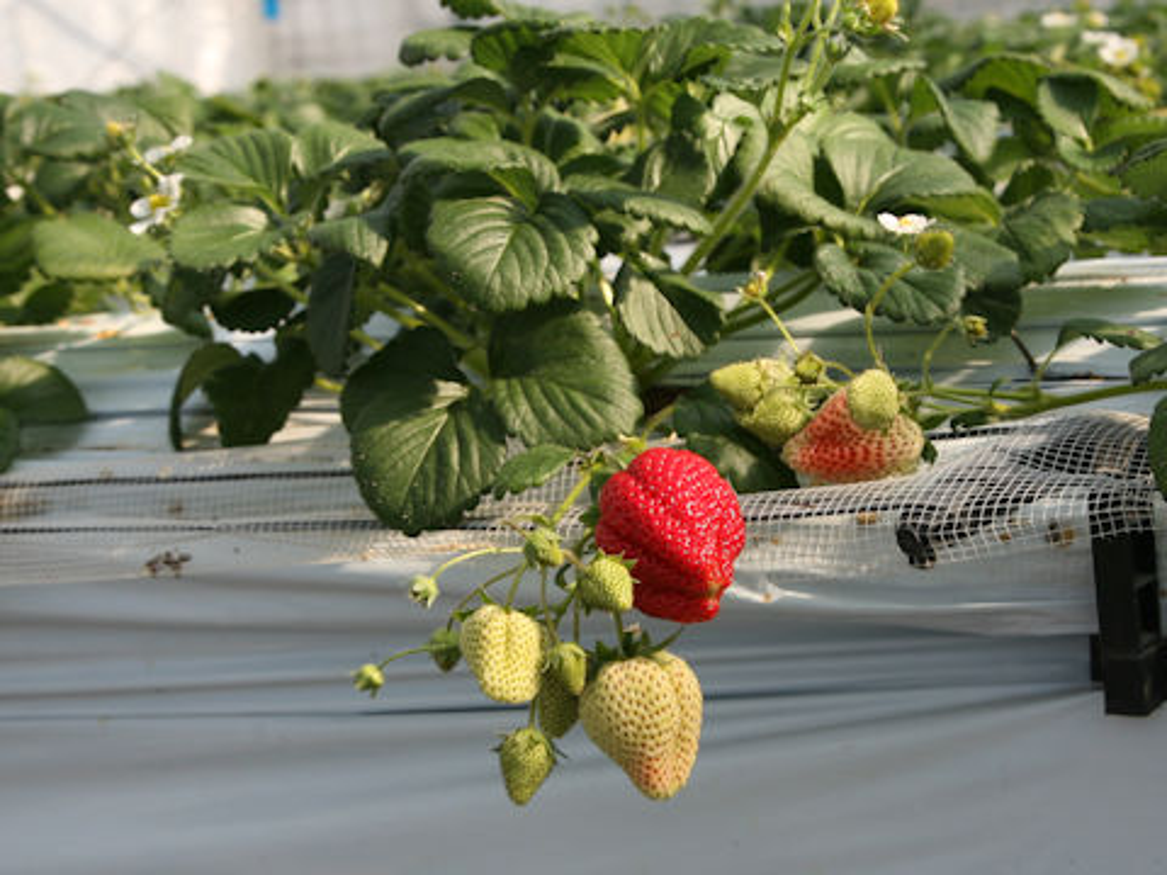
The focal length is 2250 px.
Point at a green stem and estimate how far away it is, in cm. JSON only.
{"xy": [871, 312], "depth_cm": 72.7}
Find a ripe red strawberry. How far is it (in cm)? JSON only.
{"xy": [674, 533], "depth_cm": 63.3}
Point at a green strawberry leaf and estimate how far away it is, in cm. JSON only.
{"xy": [511, 249], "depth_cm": 73.1}
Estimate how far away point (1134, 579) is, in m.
0.67
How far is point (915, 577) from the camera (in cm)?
69.6
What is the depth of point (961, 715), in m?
0.71
